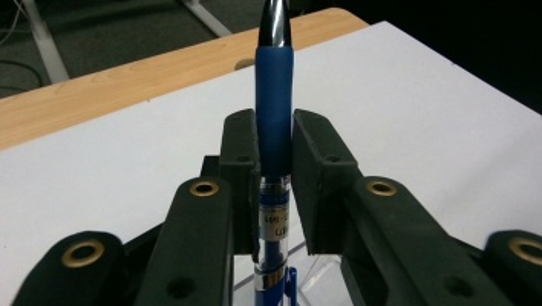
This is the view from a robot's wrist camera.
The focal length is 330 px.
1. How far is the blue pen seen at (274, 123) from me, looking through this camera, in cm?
About 9.2 centimeters.
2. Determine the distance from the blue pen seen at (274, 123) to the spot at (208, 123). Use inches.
Best guess: 10.2 inches.
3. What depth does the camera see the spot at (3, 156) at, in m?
Estimated at 0.283 meters.
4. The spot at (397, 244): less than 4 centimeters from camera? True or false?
false
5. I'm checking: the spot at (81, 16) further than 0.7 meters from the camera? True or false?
true
